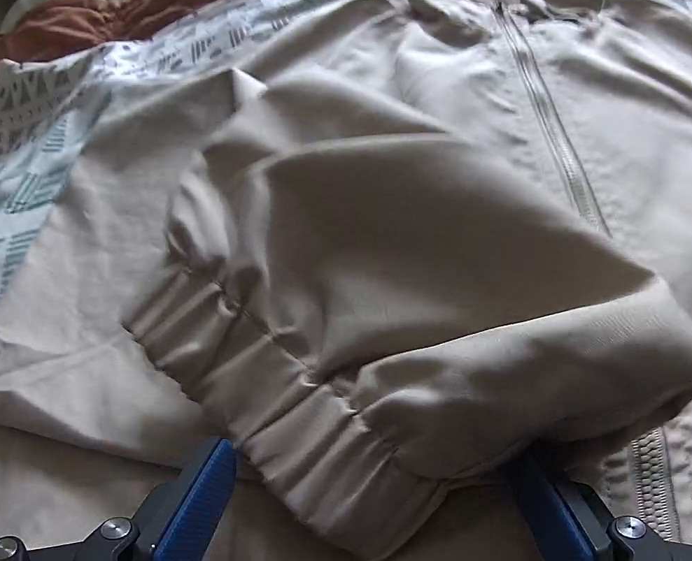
Operator: delta depth the point at (138, 170) vs the zip at (553, 130)? In centimeters, please. Roughly is fine. Just the number.
Robot: 9
Operator: What's the range from the camera to the point at (516, 11)? In centimeters, please. Roughly is fine. Just the number.
Robot: 29
Operator: Figure out whether the point at (288, 332) or the point at (347, 125) is nearer the camera.
Robot: point at (288, 332)
Operator: What's the depth to the point at (59, 343)? In centimeters, please. Roughly is fine. Just the number.
Robot: 19
Operator: distance camera the point at (506, 257)
In centimeters, please. Roughly is fine. Just the number.
Robot: 11
Operator: distance from camera to the point at (29, 504)? In centimeters, please. Roughly is fine. Just the number.
Robot: 14
